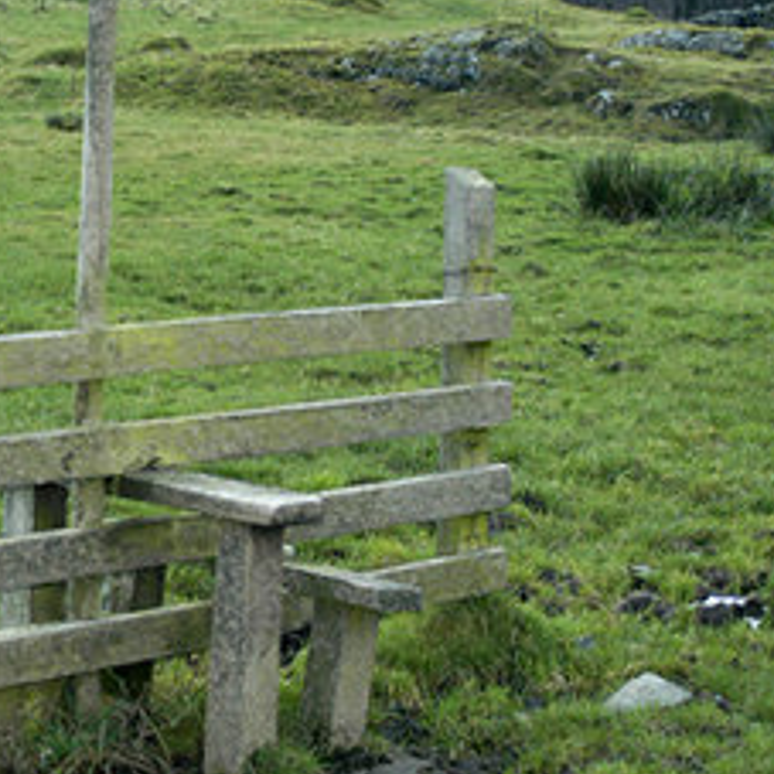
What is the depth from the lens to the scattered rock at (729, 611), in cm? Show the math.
Edge pixels: (693, 609), (765, 611)
Physical size parallel to the image plane ≈ 34.7 cm
Size in the image = √((765 - 693)² + (611 - 609)²) = 72 px
Focal length ≈ 1790 px
Distance = focal length · physical size / size in the image = 1790 · 34.7 / 72 = 862.7 cm
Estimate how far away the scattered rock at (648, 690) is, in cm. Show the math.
Edge pixels: (603, 704), (692, 694)
Physical size parallel to the image plane ≈ 38.3 cm
Size in the image = √((692 - 603)² + (704 - 694)²) = 90 px
Distance = focal length · physical size / size in the image = 1790 · 38.3 / 90 = 761.7 cm
